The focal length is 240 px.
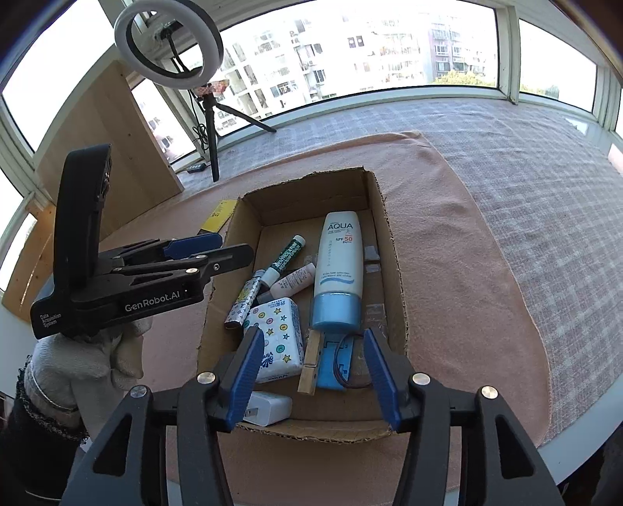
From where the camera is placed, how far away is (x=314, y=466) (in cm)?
17.0

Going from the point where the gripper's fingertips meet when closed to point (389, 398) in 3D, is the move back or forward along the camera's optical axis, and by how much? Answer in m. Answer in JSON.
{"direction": "back", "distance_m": 0.057}

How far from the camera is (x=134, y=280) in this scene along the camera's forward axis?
0.109 m

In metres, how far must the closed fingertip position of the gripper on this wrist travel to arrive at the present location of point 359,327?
0.085

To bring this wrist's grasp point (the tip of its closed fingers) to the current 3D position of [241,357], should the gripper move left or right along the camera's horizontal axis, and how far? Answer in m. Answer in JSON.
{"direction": "left", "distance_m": 0.030}

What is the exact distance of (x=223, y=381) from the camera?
0.075m

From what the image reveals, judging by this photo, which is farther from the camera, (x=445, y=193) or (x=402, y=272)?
(x=445, y=193)

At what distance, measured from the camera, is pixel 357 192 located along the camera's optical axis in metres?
0.280

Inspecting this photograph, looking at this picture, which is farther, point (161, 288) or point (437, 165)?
point (437, 165)

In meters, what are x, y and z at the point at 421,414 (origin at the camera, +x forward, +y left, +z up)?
(0.059, -0.034, -0.044)

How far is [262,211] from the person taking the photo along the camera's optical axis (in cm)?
31.2

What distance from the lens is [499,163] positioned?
28.5 cm

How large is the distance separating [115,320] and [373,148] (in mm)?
421

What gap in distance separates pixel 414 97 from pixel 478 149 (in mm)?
265

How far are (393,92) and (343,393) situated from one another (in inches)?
25.81

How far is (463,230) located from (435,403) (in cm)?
24.8

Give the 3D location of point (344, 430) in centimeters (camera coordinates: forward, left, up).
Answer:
(15.7, -2.5, -12.5)

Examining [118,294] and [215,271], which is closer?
[118,294]

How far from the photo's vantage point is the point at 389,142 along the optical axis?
1.211 feet

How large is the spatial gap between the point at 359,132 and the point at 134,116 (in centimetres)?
50.4

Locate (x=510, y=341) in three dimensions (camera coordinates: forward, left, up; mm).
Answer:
(170, -196, -70)

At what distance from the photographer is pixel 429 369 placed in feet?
0.618

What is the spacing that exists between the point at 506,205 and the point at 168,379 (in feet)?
1.713

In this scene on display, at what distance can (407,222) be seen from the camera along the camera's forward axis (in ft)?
0.900

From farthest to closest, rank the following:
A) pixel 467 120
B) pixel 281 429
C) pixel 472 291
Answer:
pixel 467 120 → pixel 472 291 → pixel 281 429

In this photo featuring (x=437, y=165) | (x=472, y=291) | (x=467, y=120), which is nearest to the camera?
(x=472, y=291)

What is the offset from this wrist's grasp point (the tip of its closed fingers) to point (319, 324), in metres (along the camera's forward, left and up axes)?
(0.076, -0.005, -0.010)
